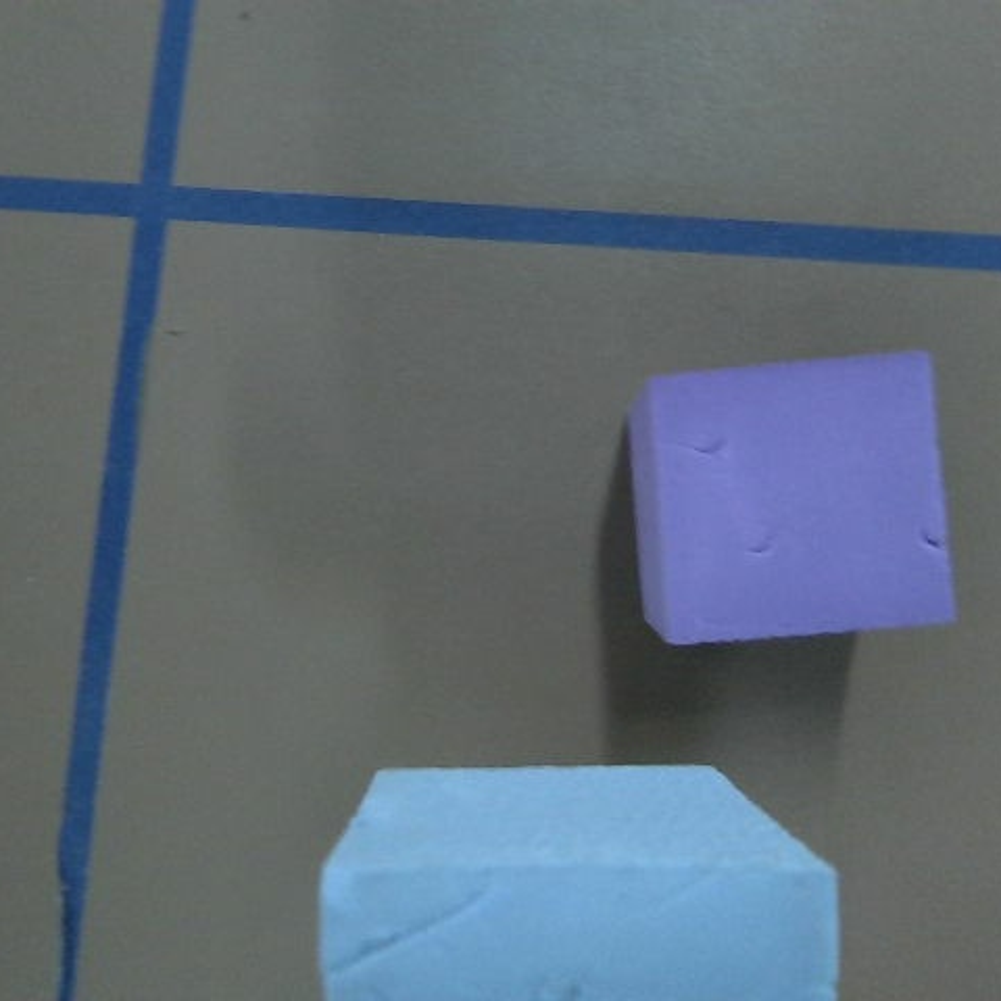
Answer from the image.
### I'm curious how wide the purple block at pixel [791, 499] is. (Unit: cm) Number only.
6.6

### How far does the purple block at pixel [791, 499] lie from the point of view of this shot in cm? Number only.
20.9

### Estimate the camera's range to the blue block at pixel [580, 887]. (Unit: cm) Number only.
11.2

